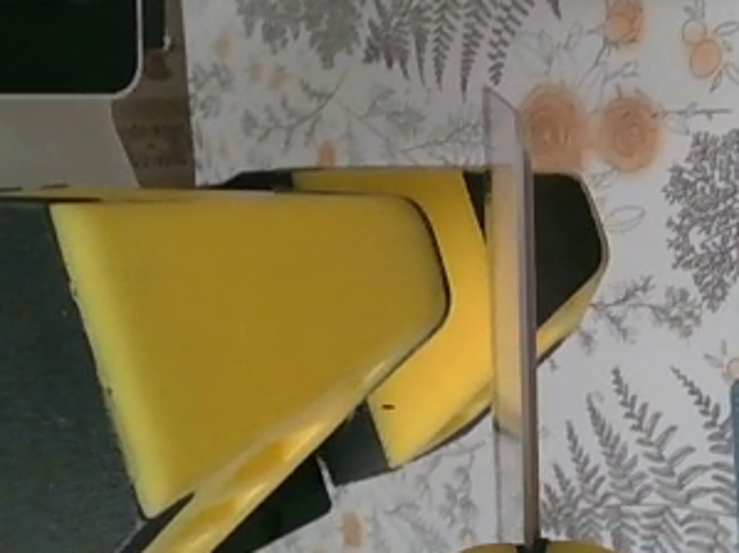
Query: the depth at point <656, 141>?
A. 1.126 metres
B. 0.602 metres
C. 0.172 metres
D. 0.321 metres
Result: D
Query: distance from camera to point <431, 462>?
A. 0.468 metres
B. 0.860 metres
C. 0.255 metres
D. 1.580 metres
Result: A
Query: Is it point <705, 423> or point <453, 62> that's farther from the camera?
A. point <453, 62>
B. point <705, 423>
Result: A
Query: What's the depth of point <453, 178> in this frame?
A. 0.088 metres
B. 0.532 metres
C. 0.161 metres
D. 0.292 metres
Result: C
